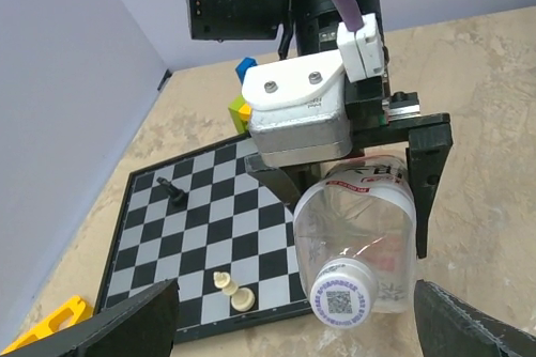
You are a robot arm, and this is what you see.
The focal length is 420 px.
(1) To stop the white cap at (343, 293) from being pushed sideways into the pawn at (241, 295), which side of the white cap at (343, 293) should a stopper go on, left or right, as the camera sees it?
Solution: left
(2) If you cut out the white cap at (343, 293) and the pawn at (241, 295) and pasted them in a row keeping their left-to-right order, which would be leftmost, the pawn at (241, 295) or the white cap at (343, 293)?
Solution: the pawn
